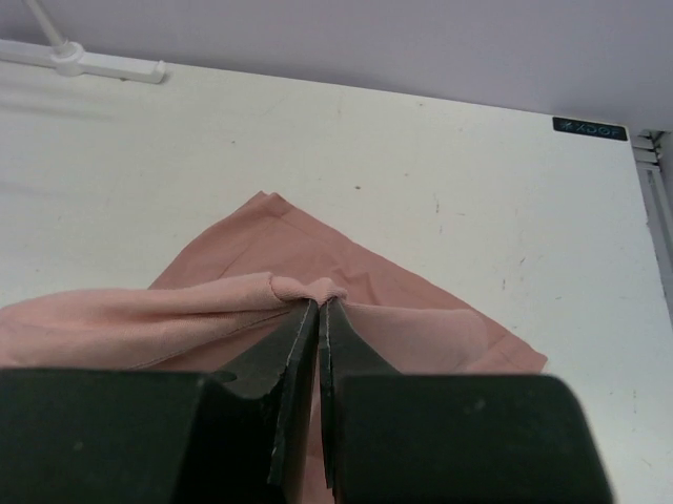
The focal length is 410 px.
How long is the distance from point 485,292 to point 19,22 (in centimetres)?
90.1

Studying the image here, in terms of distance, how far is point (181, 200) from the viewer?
0.568 meters

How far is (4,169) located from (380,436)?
76.6 cm

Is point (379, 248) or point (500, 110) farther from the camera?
point (500, 110)

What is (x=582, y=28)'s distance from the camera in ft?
1.797

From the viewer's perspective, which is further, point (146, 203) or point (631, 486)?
point (146, 203)

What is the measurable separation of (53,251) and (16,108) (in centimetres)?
32.2

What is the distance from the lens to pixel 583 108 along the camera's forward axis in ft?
2.104

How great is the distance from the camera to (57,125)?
649 millimetres

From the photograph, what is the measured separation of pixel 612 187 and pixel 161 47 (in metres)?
0.765

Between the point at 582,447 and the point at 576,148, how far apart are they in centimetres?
69.7

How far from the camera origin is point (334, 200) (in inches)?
22.17

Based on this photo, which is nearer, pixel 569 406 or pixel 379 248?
pixel 569 406

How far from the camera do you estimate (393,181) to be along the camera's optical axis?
580 millimetres

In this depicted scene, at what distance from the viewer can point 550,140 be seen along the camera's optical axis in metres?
0.623

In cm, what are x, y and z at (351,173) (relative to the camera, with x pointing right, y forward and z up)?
(2.1, 58.8, 12.1)

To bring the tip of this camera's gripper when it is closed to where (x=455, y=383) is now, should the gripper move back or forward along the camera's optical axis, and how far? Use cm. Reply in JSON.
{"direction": "back", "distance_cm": 11.5}

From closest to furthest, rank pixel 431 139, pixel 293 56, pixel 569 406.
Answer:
pixel 569 406 < pixel 431 139 < pixel 293 56

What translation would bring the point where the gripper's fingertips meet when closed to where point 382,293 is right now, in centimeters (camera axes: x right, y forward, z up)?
(5.1, 25.7, -1.8)

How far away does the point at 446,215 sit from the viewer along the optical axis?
0.547m

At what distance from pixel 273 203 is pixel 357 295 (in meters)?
0.214

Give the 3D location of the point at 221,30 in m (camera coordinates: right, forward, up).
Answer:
(-0.190, 0.672, 0.375)

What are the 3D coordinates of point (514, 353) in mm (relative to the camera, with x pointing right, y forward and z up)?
(170, 393, -91)

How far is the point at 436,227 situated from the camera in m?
0.538

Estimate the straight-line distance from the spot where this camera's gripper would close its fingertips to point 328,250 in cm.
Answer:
29.3

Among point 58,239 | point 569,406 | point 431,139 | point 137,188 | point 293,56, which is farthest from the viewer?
point 293,56

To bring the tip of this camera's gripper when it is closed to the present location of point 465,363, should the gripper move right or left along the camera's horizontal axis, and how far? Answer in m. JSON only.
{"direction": "right", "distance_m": 0.124}
